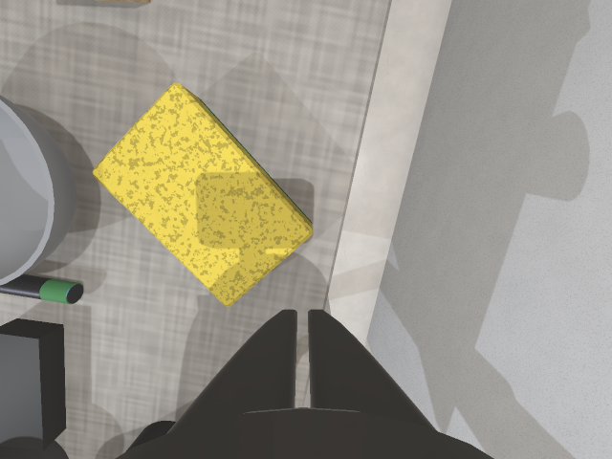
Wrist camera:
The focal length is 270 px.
> How far is the spot at (394, 165) beyond the block at (32, 383) as seen from the camera? Give it in meters. Answer in JSON.
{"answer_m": 0.782}
> The sponge at (203, 195) is how far from the camera? Give it in meters. Answer in JSON.
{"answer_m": 0.147}
> What's the straight distance from the sponge at (203, 195) over to the battery at (44, 289)? Give it in meters. Answer in JSON.
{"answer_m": 0.131}
> At what distance from the camera does the battery at (44, 289) appear? Give it in meters. Answer in JSON.
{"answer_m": 0.174}
> Estimate the camera's range to the spot at (514, 297). Give it in meters. Answer in JSON.
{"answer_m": 0.411}
> How much distance separates the camera from the spot at (120, 31)? Give it in meters. Answer in JSON.
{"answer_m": 0.159}
